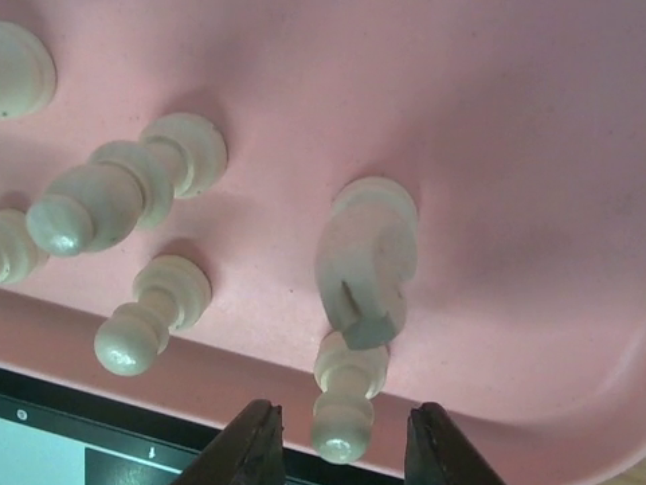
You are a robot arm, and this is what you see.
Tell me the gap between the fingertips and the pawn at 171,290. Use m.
About 0.045 m.
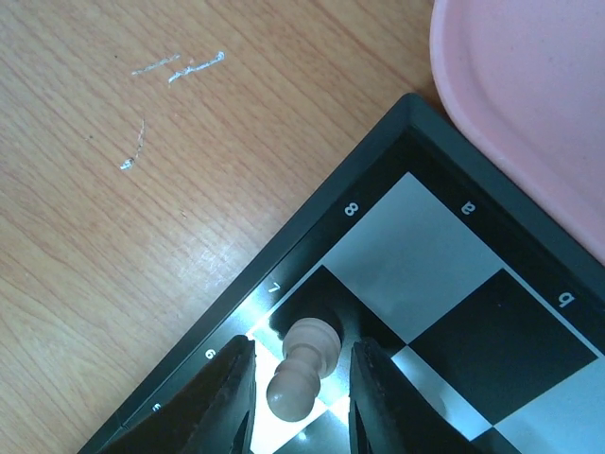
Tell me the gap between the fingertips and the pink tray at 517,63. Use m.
About 0.092 m.
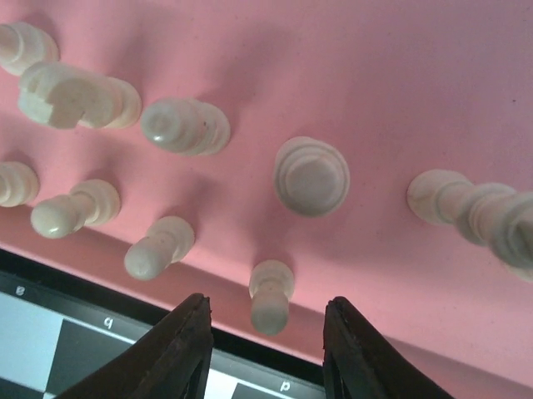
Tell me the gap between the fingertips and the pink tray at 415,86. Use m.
About 0.083 m.
